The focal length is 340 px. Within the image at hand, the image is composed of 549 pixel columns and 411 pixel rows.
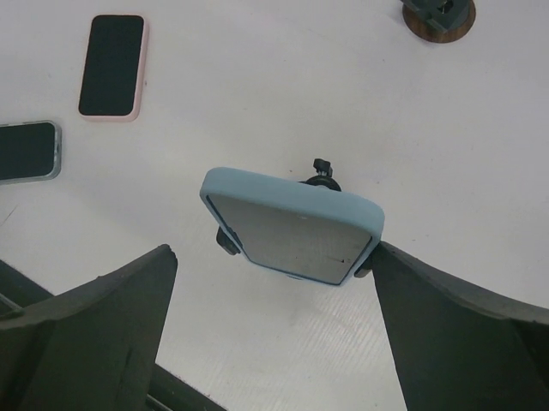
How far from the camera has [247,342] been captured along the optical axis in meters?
0.36

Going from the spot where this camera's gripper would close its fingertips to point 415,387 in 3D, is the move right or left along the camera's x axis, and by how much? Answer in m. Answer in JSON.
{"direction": "right", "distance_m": 0.045}

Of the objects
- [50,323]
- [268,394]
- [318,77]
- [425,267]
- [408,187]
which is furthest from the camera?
[318,77]

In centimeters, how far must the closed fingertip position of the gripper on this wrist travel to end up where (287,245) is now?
2.9

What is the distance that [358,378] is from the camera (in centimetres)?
35.1

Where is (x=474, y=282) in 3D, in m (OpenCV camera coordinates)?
(0.222, 0.081, 0.369)

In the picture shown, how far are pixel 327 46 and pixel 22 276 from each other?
0.47 metres

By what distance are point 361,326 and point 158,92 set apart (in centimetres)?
37.4

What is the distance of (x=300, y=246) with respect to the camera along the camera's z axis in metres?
0.17

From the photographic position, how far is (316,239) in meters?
0.15

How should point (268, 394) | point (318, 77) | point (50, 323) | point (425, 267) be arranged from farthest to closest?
point (318, 77) > point (268, 394) > point (425, 267) > point (50, 323)

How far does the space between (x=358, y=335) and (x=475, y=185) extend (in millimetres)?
223

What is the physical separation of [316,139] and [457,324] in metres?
0.35

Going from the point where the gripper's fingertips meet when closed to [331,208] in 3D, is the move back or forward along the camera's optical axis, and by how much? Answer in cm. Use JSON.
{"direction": "back", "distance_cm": 2.7}

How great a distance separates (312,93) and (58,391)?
0.41 m

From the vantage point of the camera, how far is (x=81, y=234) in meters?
0.39

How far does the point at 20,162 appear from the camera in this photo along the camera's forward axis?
0.40 m

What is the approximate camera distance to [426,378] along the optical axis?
96 mm

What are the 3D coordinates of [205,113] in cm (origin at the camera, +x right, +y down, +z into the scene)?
(-8.7, -12.1, 41.7)

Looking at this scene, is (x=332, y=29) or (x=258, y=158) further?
(x=332, y=29)

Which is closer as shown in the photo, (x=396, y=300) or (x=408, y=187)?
(x=396, y=300)

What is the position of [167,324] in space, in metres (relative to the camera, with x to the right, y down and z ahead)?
(-0.118, 0.126, 0.366)

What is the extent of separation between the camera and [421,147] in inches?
15.88

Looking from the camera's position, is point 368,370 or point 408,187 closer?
point 368,370

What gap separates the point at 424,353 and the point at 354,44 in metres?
0.43

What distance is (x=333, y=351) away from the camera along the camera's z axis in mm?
357

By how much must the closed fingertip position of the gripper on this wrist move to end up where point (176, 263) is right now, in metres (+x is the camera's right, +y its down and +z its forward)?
(-0.044, 0.007, 0.004)
